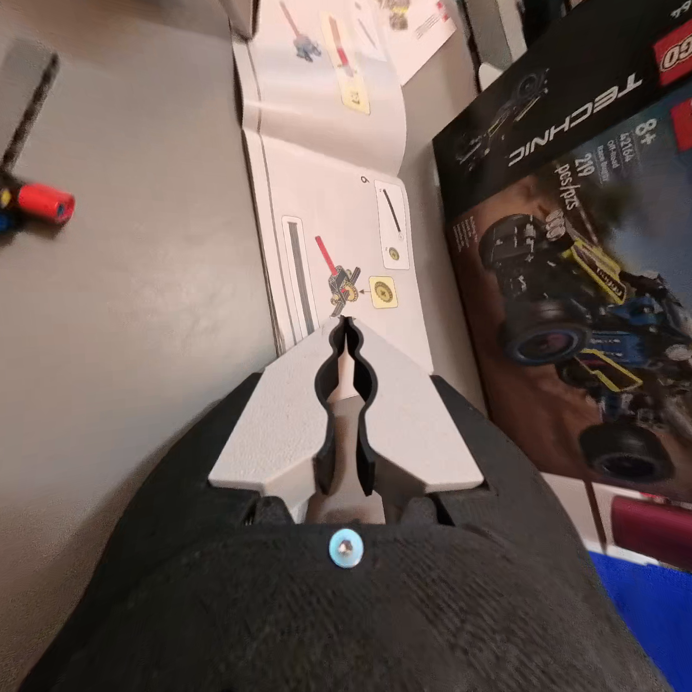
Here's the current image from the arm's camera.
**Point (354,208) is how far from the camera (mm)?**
Point (354,208) appears at a camera distance of 171 mm.

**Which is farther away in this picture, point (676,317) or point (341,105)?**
Comparing point (341,105) and point (676,317), the more distant object is point (341,105).

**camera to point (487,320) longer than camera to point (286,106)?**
yes

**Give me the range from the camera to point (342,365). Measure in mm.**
Seen from the camera, point (342,365) lies at a depth of 151 mm.

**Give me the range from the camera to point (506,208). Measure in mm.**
The distance between the lens and point (506,208) is 184 mm.

